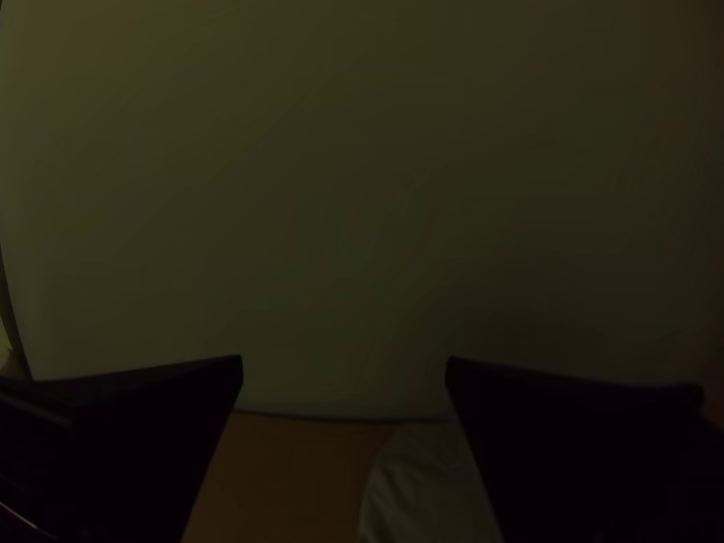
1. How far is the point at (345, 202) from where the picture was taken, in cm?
37.1
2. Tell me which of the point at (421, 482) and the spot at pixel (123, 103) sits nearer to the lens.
spot at pixel (123, 103)
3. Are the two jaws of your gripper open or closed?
Open
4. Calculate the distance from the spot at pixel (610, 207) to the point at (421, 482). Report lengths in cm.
46.5
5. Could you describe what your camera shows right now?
The view is very dark and mostly filled by a large, plain, dull olive-grey surface. My two black gripper jaws come in from the bottom corners. Between them, at the bottom, are a brownish-orange surface and part of something pale that looks like fabric.
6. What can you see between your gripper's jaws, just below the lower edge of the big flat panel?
Below the panel's lower edge there is a brownish-orange surface with a pale, rounded, fabric-like thing on its right.
